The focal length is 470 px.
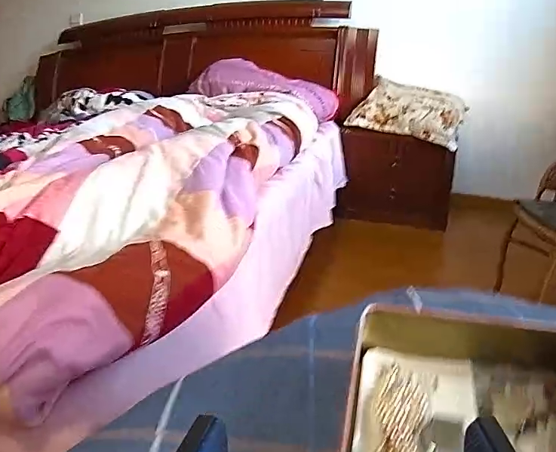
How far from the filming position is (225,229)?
782 mm

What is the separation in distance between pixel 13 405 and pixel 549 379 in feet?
1.726

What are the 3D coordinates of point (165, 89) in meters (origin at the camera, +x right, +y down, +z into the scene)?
(-0.607, -0.737, 2.363)

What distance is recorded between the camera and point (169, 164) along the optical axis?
2.909ft

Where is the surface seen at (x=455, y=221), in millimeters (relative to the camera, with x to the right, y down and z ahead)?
(880, -39, 2210)

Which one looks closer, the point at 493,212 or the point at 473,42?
the point at 473,42

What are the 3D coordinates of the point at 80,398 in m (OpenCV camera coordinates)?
(-0.234, 0.186, 0.474)

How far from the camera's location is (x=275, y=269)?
1.181 m

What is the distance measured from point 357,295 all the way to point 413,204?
70.4cm

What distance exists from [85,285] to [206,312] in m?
0.267

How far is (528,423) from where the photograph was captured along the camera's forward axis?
0.820ft

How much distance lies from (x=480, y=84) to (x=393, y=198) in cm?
79.9

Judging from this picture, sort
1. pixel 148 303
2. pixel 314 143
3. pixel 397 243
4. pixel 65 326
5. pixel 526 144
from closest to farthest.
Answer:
pixel 65 326 < pixel 148 303 < pixel 314 143 < pixel 397 243 < pixel 526 144

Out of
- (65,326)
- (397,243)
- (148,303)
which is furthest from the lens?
(397,243)

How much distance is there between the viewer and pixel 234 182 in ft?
2.994

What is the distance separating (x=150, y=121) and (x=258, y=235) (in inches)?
28.47

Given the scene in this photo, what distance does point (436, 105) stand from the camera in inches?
78.46

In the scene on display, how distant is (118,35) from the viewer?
243.7 centimetres

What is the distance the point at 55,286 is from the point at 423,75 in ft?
7.084

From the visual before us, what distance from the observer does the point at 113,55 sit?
243.3 centimetres

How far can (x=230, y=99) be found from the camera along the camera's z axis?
1.845m

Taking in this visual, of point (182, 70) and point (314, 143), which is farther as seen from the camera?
point (182, 70)

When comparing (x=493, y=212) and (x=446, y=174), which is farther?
(x=493, y=212)
